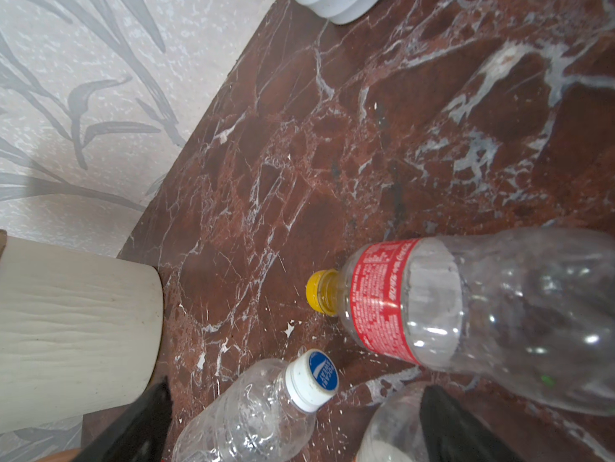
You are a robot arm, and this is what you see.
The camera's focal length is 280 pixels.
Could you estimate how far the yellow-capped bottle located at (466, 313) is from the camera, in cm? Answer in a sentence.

From where the picture was taken, the yellow-capped bottle located at (466, 313) is about 11.5 centimetres away.

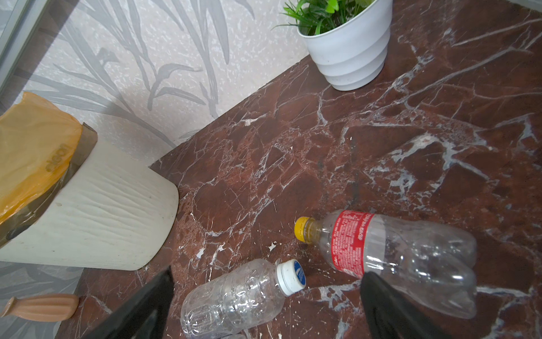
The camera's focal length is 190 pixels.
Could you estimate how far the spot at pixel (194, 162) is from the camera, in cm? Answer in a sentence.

From where the picture was taken, the spot at pixel (194, 162) is about 52.9 centimetres away.

